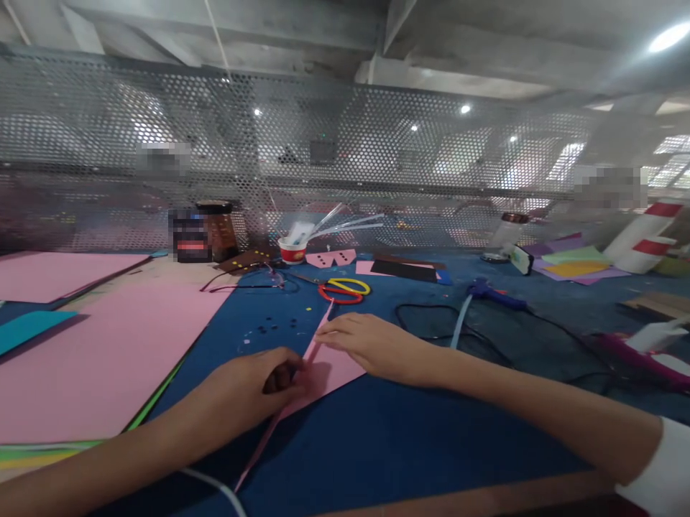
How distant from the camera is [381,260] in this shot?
632mm

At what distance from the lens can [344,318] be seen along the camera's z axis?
1.001 feet

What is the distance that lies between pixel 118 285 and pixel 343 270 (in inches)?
18.49

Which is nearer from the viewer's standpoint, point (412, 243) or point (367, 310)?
point (367, 310)

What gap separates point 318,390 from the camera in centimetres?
26.1

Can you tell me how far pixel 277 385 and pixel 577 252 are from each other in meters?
1.027

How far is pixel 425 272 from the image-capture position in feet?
1.920

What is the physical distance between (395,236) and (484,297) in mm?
452

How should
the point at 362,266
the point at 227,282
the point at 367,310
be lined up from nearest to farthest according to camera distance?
the point at 367,310, the point at 227,282, the point at 362,266

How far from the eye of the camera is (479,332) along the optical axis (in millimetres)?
372

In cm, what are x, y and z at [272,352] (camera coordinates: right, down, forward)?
(-7.9, 13.8, 24.9)

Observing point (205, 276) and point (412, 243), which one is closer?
point (205, 276)

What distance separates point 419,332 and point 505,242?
1.860 ft

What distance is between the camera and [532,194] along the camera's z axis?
0.615 metres

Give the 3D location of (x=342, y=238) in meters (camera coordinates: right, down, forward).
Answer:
(-0.008, -0.092, 0.778)

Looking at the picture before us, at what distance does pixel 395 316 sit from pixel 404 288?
111 millimetres

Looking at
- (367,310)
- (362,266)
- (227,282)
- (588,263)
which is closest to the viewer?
(367,310)

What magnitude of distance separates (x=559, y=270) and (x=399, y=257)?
0.472 metres

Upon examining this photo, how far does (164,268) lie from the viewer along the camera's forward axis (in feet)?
1.809

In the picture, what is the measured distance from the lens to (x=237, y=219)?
1.883 ft

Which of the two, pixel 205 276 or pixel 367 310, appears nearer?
pixel 367 310

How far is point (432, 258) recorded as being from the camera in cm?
67.1

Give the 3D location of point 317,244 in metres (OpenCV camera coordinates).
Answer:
(-0.088, -0.062, 0.746)
